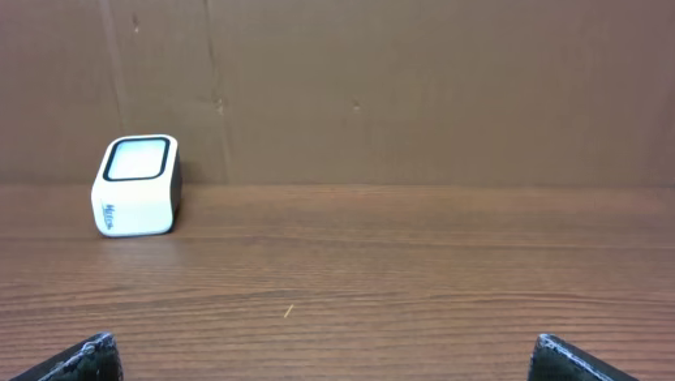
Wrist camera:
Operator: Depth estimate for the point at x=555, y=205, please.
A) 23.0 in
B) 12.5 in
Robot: A
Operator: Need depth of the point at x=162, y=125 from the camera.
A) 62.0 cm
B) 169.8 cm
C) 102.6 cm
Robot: A
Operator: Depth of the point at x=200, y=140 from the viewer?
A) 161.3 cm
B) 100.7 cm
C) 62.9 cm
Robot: C
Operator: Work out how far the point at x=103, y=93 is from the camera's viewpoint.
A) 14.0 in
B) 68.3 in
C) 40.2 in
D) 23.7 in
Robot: D
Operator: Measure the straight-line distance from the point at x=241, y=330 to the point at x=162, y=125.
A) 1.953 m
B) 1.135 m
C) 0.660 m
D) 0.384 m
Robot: D
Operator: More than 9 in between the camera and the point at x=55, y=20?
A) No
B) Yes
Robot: B
